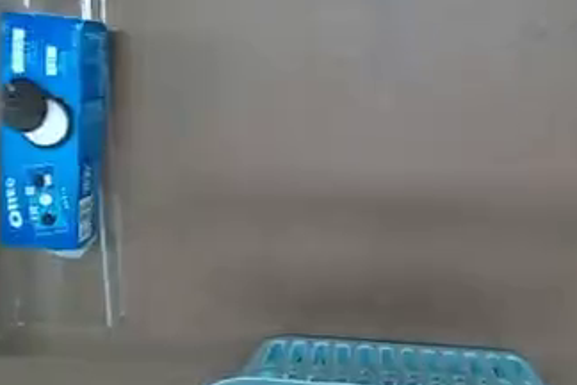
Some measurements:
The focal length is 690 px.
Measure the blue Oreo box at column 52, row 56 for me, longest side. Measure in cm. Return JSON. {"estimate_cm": 17.6}
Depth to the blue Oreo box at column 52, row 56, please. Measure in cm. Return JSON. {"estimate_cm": 50.0}
